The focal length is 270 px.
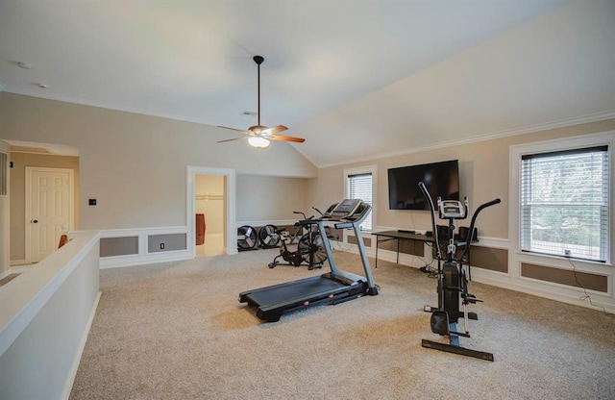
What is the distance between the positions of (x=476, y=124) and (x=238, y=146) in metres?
5.15

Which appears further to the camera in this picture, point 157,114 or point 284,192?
point 284,192

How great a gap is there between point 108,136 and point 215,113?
2093mm

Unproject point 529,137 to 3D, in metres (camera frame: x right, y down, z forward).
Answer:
(3.29, -0.93, 4.04)

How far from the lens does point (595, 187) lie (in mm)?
3500

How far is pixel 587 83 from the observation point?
317 cm

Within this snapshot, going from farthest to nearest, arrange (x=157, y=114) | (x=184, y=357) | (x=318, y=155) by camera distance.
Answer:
(x=318, y=155)
(x=157, y=114)
(x=184, y=357)

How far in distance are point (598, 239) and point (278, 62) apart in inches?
185

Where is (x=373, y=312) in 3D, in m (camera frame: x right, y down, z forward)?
(0.81, 1.38, 3.36)

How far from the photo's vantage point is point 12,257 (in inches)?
226

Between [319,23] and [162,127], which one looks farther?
[162,127]

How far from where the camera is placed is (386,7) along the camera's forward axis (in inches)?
101

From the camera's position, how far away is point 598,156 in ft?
11.4

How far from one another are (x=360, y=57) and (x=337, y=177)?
4.41m

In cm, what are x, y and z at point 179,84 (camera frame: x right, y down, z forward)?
(-202, -182, 430)

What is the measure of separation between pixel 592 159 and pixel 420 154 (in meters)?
2.49

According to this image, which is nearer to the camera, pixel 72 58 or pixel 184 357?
pixel 184 357

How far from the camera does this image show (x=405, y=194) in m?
5.66

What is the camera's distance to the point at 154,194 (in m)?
5.83

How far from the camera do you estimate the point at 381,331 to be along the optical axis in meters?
2.87

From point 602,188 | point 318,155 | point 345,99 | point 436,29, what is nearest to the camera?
point 436,29

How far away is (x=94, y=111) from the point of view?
17.1ft

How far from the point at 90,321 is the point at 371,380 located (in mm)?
3028
